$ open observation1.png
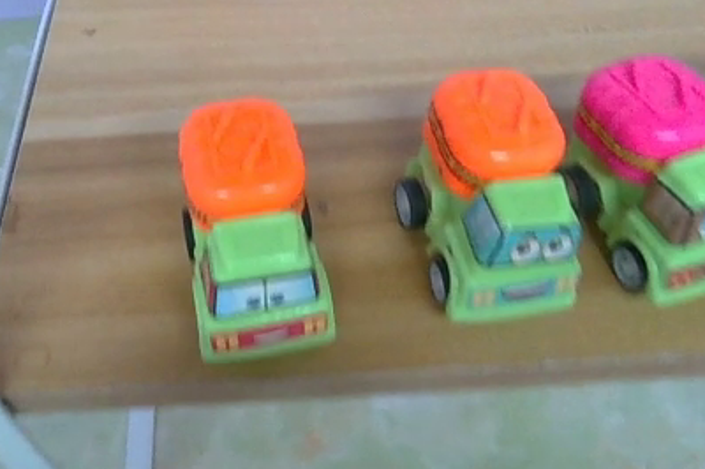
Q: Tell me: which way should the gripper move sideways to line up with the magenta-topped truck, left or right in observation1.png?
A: Right.
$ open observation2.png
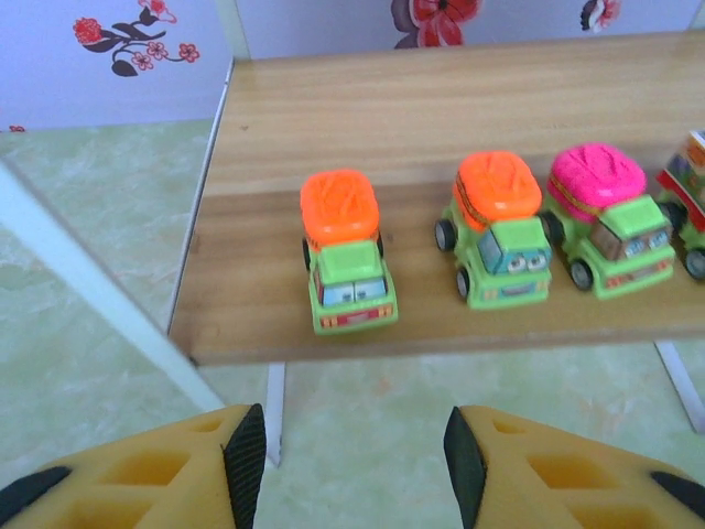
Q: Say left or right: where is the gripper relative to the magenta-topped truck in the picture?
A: Left.
